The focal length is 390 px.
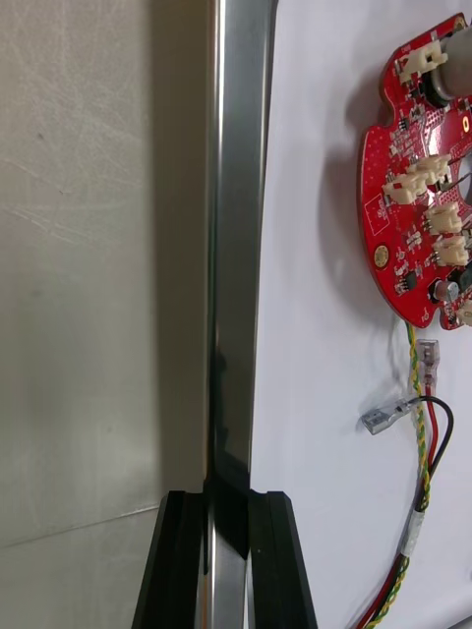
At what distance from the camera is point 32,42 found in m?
0.082

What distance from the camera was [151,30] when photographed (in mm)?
90

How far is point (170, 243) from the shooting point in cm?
10.5

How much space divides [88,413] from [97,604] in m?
0.071

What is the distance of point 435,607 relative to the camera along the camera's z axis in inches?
8.58

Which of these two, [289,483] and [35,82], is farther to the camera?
[289,483]

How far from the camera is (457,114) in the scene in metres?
0.116

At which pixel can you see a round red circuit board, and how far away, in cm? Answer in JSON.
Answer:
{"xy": [418, 207], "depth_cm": 11.5}

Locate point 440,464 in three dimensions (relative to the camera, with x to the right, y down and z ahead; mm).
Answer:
(100, 71, 182)

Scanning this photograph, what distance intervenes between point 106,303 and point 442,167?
0.102 meters

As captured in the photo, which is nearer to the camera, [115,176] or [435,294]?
[115,176]

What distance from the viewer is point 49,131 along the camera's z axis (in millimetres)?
87

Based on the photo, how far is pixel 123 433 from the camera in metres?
0.114

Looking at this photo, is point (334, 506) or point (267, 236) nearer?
point (267, 236)

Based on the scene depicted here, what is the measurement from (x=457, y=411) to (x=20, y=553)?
17.9 cm

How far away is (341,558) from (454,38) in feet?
0.646

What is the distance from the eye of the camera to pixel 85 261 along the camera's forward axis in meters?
0.098

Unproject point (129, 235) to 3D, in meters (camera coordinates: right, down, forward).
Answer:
(-0.025, -0.020, 0.100)
